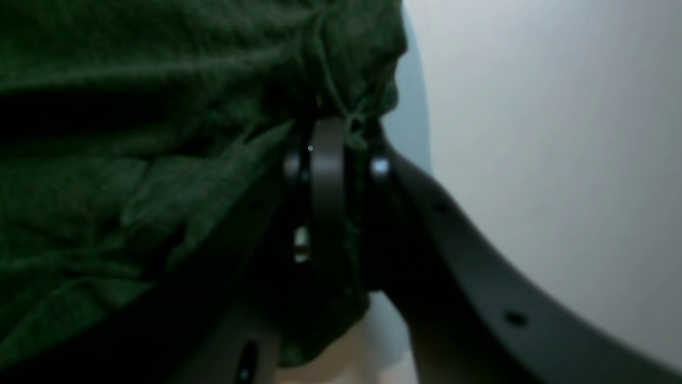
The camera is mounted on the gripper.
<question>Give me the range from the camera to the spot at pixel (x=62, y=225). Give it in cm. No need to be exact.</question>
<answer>Approx. 11 cm.</answer>
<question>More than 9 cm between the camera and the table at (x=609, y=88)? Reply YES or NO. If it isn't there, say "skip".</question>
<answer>YES.</answer>
